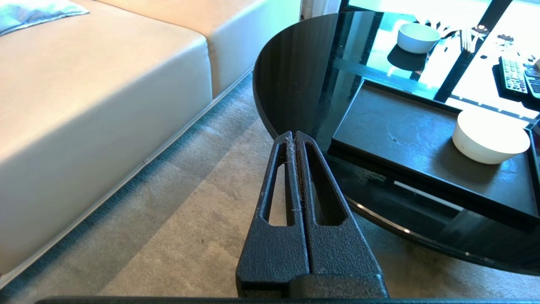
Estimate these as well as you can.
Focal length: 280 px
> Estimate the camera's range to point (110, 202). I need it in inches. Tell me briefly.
The range from the camera to point (110, 202) is 36.4 inches.
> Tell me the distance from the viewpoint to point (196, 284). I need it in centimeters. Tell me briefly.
The z-distance from the camera to point (196, 284) is 76.1 centimeters.
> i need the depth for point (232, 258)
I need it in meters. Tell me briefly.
Point (232, 258) has a depth from the camera of 0.818 meters.
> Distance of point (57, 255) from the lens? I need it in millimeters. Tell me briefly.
Point (57, 255) is at a depth of 797 millimeters.
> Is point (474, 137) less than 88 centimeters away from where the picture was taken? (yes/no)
yes
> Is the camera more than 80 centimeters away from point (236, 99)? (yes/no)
yes
